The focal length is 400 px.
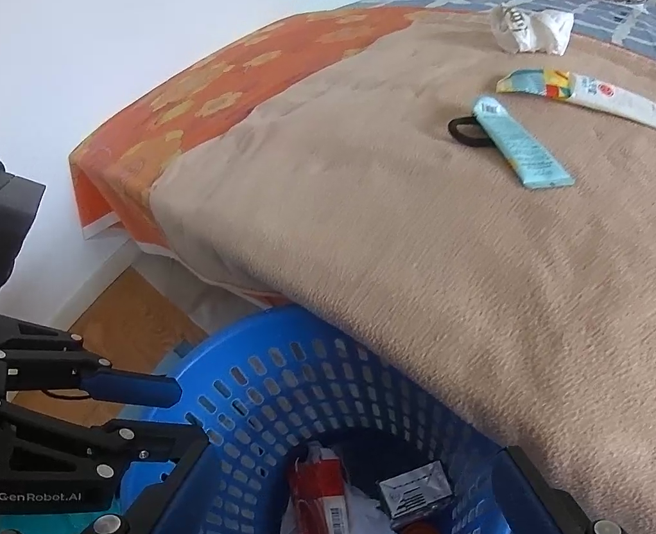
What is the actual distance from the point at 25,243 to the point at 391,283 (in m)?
0.804

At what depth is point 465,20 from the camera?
0.476 meters

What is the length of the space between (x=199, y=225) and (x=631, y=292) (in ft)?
0.934

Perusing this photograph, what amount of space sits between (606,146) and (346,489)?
379 millimetres

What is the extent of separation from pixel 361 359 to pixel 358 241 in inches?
4.72

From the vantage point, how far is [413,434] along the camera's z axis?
0.351m

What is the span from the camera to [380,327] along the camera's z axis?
0.615ft

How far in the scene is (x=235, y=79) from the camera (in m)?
0.547

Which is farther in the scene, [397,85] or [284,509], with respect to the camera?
[284,509]

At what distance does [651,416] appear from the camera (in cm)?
11.8

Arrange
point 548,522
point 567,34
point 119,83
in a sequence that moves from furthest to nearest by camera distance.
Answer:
point 119,83 → point 567,34 → point 548,522

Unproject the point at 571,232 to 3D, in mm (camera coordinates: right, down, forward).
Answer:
(132, -24, 188)

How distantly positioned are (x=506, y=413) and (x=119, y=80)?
87.6 cm

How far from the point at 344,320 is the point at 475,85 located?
264 mm

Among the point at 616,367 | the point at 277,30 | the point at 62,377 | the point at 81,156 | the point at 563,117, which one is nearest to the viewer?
the point at 616,367

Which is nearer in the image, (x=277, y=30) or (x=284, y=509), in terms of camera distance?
(x=284, y=509)

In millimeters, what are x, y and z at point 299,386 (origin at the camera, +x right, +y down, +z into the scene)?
(-26, 105, 340)

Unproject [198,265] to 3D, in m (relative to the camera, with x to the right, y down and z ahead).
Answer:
(-0.112, -0.004, 0.330)

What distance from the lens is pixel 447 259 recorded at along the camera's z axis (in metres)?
0.200

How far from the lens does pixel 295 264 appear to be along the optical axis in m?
0.228

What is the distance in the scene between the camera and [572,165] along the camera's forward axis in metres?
0.223

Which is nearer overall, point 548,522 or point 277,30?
point 548,522

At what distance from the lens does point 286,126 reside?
0.337 m
